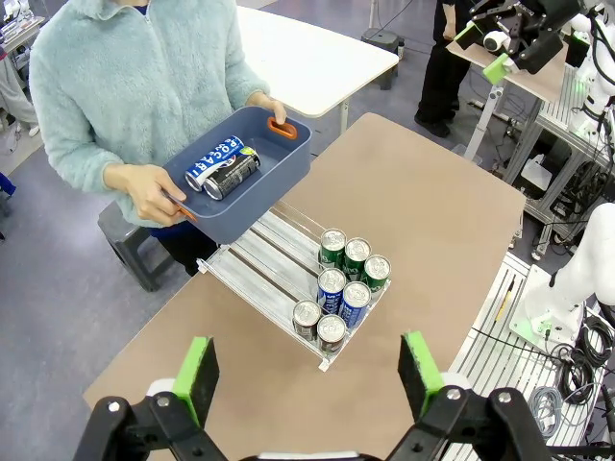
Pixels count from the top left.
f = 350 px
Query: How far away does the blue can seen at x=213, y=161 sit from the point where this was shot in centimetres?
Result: ~66.4 cm
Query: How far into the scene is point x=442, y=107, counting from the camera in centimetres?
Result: ~218.8 cm
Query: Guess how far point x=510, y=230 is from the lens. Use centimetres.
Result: ~86.1 cm
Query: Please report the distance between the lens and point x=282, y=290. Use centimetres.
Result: ~77.5 cm
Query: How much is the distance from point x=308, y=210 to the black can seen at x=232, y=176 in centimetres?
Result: ~29.1 cm
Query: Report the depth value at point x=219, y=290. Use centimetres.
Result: ~77.5 cm
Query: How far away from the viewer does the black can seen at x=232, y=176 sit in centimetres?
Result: ~64.9 cm
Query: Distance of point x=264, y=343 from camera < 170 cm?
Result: Yes
